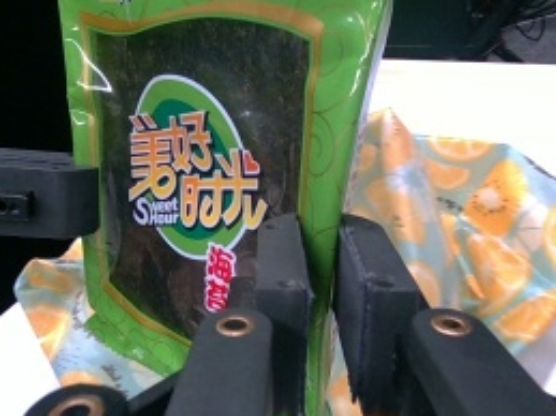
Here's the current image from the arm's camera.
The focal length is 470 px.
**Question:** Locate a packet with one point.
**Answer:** (217, 149)

